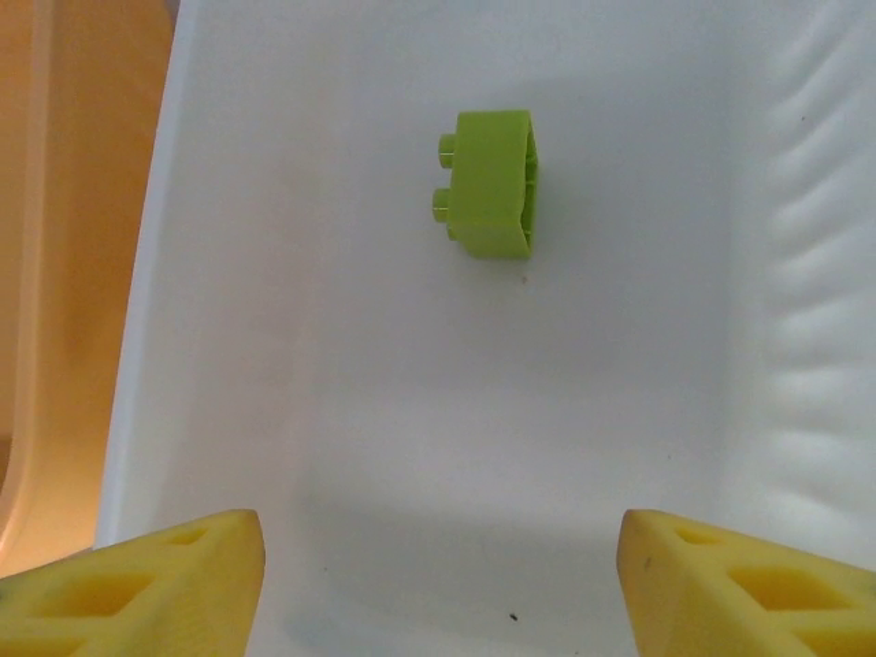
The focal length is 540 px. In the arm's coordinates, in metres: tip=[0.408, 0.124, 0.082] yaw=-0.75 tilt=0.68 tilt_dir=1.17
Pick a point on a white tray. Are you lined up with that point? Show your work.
White tray: at (440, 423)
Going straight down, the gripper lands at: (500, 494)
Error right in the image ≈ -0.018 m
Error up in the image ≈ 0.020 m
Image right, in the arm's axes = (cos(yaw), sin(yaw)) = (cos(-0.75), sin(-0.75)) = (0.732, -0.682)
Image up, in the arm's axes = (-sin(yaw), cos(yaw)) = (0.682, 0.732)
Move = error right × image right + error up × image up = -0.018 × (0.732, -0.682) + 0.020 × (0.682, 0.732) = (0.000, 0.027) m
Target = tip + move = (0.408, 0.124) + (0.000, 0.027) = (0.408, 0.151) m
Distance to move = √(0.000² + 0.027²) = 0.027 m
Lined up (within 0.02 m)? 0.027 ≥ 0.02, so no
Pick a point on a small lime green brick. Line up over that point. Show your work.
Small lime green brick: at (485, 208)
Going straight down, the gripper lands at: (500, 494)
Error right in the image ≈ 0.003 m
Error up in the image ≈ 0.075 m
Image right, in the arm's axes = (cos(yaw), sin(yaw)) = (cos(-0.75), sin(-0.75)) = (0.732, -0.682)
Image up, in the arm's axes = (-sin(yaw), cos(yaw)) = (0.682, 0.732)
Move = error right × image right + error up × image up = 0.003 × (0.732, -0.682) + 0.075 × (0.682, 0.732) = (0.053, 0.053) m
Target = tip + move = (0.408, 0.124) + (0.053, 0.053) = (0.461, 0.177) m
Distance to move = √(0.053² + 0.053²) = 0.075 m
Lined up already (within 0.02 m)? 0.075 ≥ 0.02, so no
